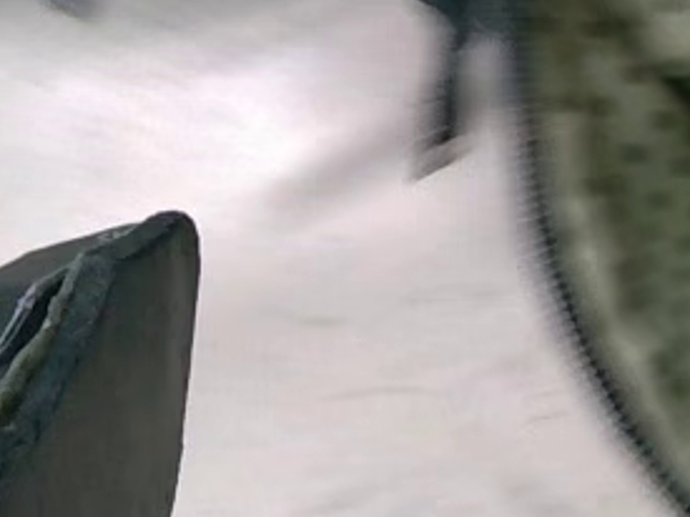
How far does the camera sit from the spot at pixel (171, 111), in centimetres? about 26.0cm
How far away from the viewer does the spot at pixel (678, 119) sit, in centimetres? about 16.7cm
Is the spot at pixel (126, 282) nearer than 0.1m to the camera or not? yes
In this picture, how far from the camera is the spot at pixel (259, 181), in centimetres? about 24.7cm
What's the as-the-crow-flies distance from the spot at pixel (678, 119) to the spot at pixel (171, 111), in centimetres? about 14.0cm
